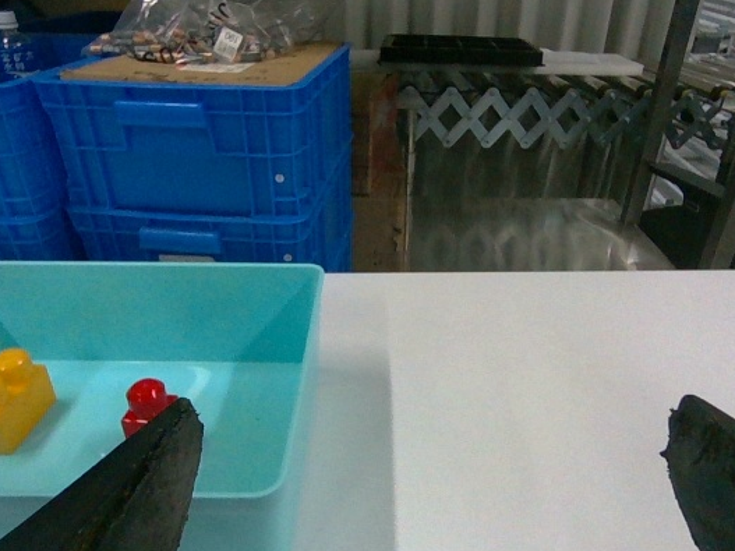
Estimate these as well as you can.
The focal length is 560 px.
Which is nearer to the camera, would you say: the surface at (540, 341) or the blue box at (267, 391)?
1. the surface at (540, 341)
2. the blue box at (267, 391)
2
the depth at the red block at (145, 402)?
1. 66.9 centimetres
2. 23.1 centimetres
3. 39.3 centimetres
3
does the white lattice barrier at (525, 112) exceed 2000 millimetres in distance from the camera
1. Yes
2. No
2
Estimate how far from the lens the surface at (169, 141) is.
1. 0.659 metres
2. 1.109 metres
1
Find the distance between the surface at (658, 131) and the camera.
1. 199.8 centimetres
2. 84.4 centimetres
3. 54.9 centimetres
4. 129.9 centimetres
4
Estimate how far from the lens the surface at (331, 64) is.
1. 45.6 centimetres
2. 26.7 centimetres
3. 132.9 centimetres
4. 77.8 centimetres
4
